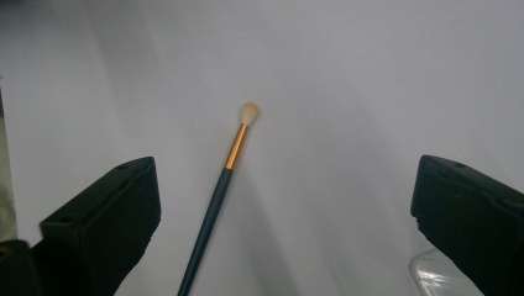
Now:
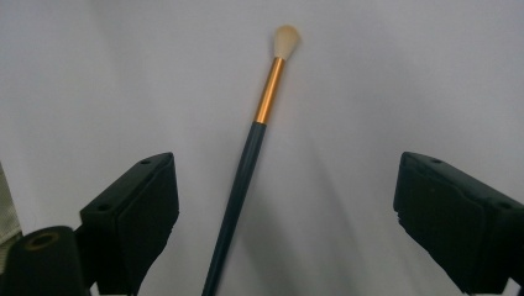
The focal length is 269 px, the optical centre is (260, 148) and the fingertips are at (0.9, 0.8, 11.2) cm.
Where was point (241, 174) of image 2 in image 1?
[213, 205]
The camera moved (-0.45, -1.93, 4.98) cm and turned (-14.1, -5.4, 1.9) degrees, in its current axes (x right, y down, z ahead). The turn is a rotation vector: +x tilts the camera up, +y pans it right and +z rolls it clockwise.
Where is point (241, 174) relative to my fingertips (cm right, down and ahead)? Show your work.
Match in image 1: (213, 205)
Lens distortion: small
Without the rotation = (213, 205) rotated by (14.1, 5.4, -1.9) degrees = (240, 139)
Parallax in y = 139 - 174 = -35 px
Pixels from centre = 139 - 148 = -9 px
Depth = (focal length * move down - pixels from centre * move ahead) / parallax = (269 * (-1.93) - (-9) * 4.98) / (-35) = (-519.17 - (-44.82)) / (-35) = -474.35 / (-35) = 13.6 cm
Right of the camera = (x - centre x) * depth / focal length = (241 - 260) * 13.6 / 269 = -1.0 cm
Down from the camera = (y - centre y) * depth / focal length = (174 - 148) * 13.6 / 269 = 1.3 cm
Offset = (right, down, depth) - fingertips = (-1.0, 1.3, 13.6) - (0.9, 0.8, 11.2) = (-1.9, 0.5, 2.4) cm
Would closing now pinch that exact spot? no
